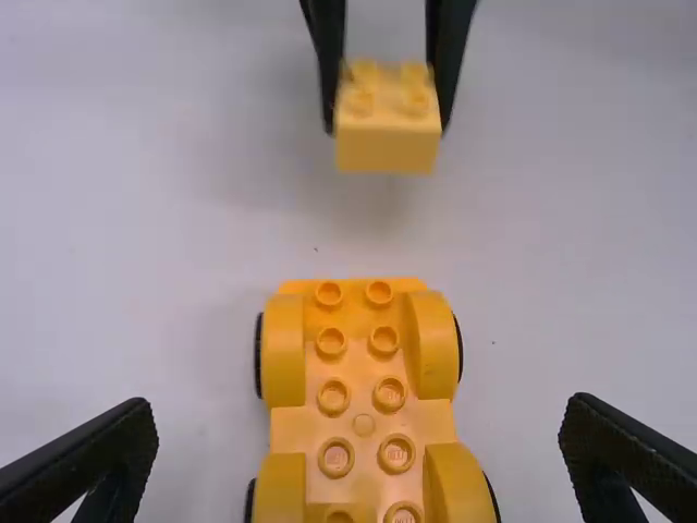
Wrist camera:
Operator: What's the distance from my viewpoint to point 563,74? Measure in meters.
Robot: around 0.260 meters
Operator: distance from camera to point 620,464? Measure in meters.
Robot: around 0.075 meters
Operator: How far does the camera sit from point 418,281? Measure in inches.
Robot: around 5.7 inches
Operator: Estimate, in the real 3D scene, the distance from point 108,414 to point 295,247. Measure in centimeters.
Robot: around 10.1 centimeters
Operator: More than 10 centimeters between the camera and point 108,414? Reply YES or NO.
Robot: NO
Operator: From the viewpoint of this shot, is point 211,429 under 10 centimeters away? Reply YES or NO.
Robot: NO
